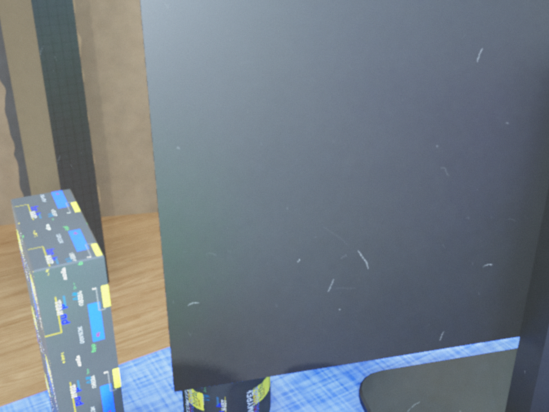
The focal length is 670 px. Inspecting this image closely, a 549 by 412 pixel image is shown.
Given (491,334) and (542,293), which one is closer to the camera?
(542,293)

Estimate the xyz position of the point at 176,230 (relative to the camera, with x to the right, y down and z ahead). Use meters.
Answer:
(-0.051, 0.013, 0.348)

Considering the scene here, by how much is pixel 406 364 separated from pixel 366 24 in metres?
0.333

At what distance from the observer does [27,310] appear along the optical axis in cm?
217.7

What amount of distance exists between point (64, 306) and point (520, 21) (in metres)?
0.284

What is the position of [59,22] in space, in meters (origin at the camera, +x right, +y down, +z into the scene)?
(-0.600, -0.512, 1.906)

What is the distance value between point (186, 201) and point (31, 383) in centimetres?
171.6

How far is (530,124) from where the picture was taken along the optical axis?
36.7 centimetres

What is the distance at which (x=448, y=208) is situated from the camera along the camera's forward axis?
14.93 inches

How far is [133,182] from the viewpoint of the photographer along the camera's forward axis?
2.718 meters

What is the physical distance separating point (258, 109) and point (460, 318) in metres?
0.193

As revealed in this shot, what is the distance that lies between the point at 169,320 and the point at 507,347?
34.2 centimetres

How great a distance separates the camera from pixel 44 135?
2.116m

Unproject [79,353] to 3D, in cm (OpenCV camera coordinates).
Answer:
(-11.0, 8.4, 38.7)

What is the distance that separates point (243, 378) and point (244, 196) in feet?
0.393

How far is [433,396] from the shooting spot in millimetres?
513

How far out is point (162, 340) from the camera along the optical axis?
203.2cm

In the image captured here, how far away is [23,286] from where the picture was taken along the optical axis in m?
2.301

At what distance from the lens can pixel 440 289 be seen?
0.404 m
